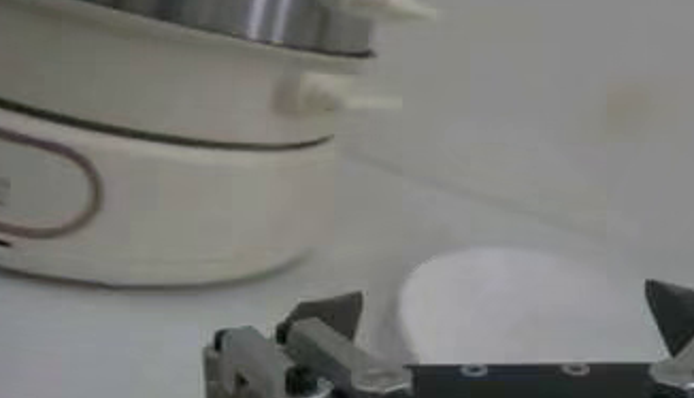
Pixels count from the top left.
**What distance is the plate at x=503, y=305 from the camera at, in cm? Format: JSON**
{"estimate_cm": 48.8}

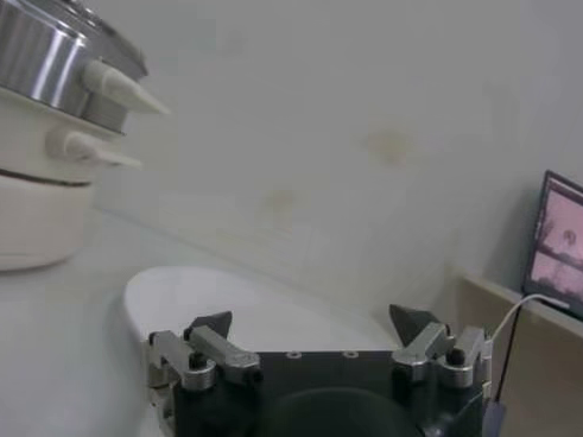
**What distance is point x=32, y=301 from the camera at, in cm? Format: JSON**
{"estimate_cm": 31.5}

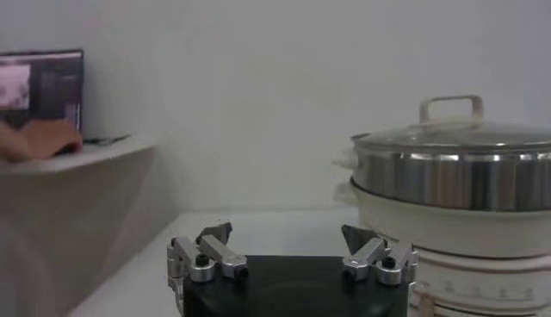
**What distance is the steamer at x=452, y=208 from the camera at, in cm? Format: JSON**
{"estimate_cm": 31.6}

